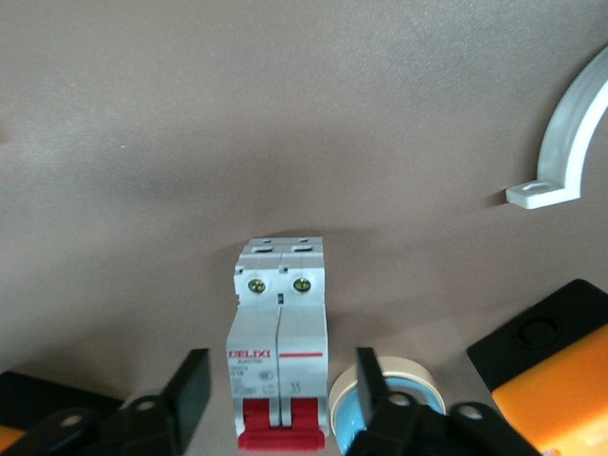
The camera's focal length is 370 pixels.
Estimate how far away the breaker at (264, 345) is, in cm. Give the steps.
Real size ≈ 3.6 cm
Opposite edges: (226, 346), (328, 344)
Size in pixels = √((328 − 226)² + (346 − 344)²) = 102 px
Depth = focal length × real size / size in pixels = 370 × 3.6 / 102 = 13.1 cm
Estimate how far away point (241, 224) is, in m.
0.181
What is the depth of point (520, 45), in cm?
15.2
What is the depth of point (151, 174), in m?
0.174
